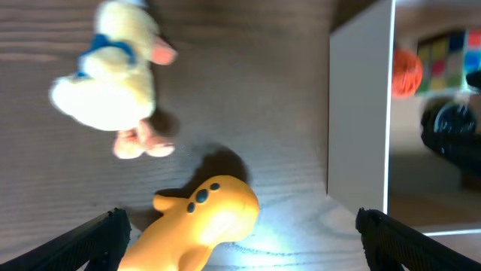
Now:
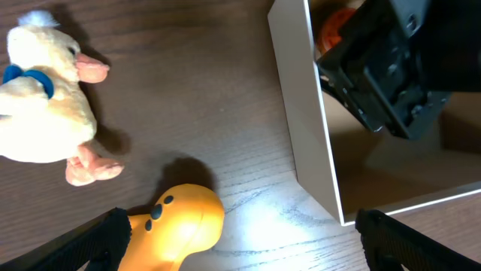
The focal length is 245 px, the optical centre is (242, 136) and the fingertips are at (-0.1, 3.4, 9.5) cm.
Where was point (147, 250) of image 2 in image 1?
[184, 232]
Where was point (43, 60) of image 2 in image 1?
[128, 35]
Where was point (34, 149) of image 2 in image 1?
[103, 115]
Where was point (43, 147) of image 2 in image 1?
[110, 114]
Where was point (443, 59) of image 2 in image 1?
out of view
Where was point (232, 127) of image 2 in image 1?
[274, 131]
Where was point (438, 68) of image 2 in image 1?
out of view
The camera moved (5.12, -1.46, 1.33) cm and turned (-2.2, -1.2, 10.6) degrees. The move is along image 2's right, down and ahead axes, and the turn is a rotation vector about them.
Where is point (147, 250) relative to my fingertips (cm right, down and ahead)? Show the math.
In image 1: (184, 232)
Lens distortion: small
With the camera's turn undone = (184, 232) rotated by (2.2, 1.2, -10.6) degrees = (208, 229)
Disparity in x = 208 - 147 = 61 px
Pixels from centre = 208 - 242 = -34 px
Depth = (focal length * move right - pixels from centre * move ahead) / disparity = (245 * 5.12 - (-34) * 1.33) / 61 = (1254.4 - (-45.22)) / 61 = 1299.62 / 61 = 21.3 cm
Right of the camera: about -8.3 cm
Down from the camera: about 10.1 cm
Offset = (right, down, depth) - fingertips = (-8.3, 10.1, 21.3) - (-0.1, 3.4, 9.5) = (-8.2, 6.7, 11.8) cm
Between the fingers? no
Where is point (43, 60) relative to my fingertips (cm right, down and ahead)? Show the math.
In image 1: (128, 35)
Lens distortion: small
With the camera's turn undone = (128, 35) rotated by (2.2, 1.2, -10.6) degrees = (115, 47)
Disparity in x = 115 - 43 = 72 px
Pixels from centre = 115 - 242 = -127 px
Depth = (focal length * move right - pixels from centre * move ahead) / disparity = (245 * 5.12 - (-127) * 1.33) / 72 = (1254.4 - (-168.91)) / 72 = 1423.31 / 72 = 19.8 cm
Right of the camera: about -16.4 cm
Down from the camera: about -6.2 cm
Offset = (right, down, depth) - fingertips = (-16.4, -6.2, 19.8) - (-0.1, 3.4, 9.5) = (-16.3, -9.6, 10.3) cm
Between the fingers? no
